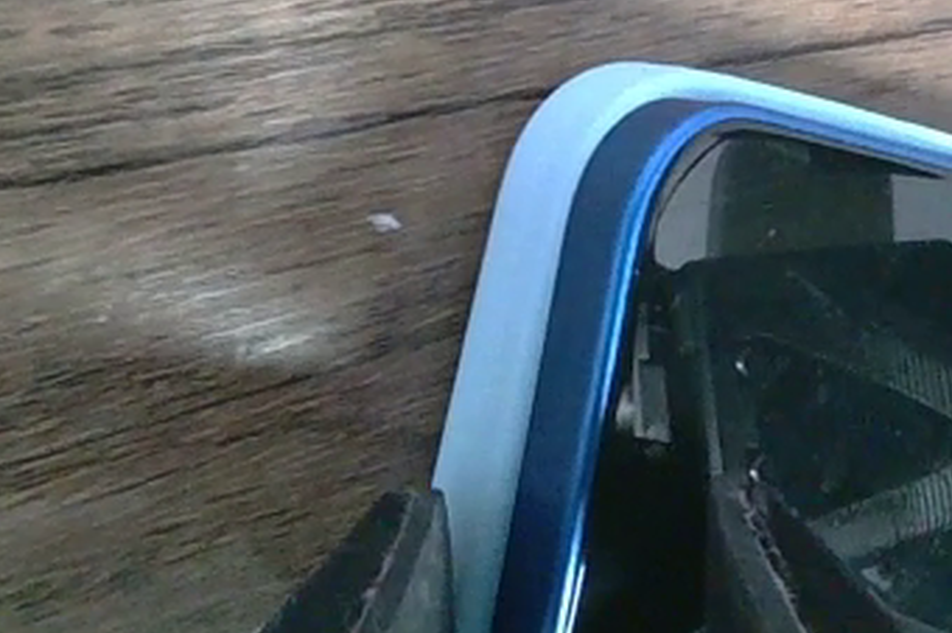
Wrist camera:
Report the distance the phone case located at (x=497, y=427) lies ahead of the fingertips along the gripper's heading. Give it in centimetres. Around 0.6 centimetres forward.
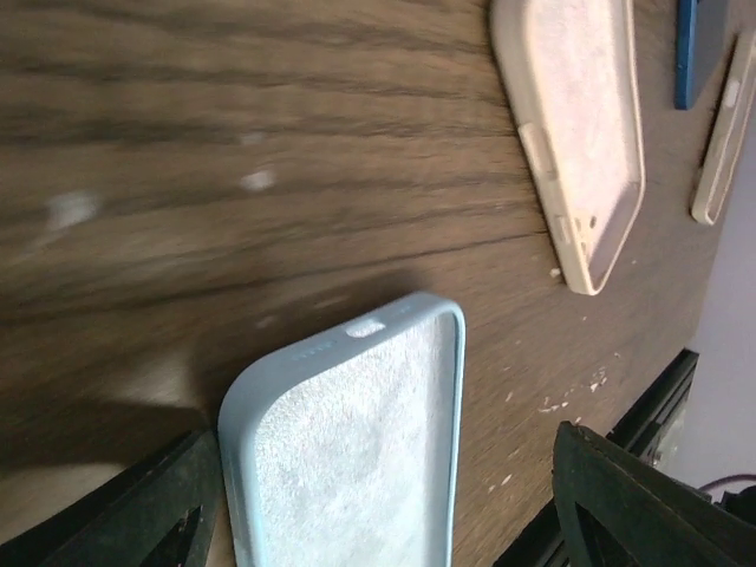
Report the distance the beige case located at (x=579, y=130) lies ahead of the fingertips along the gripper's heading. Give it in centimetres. Around 12.8 centimetres forward.
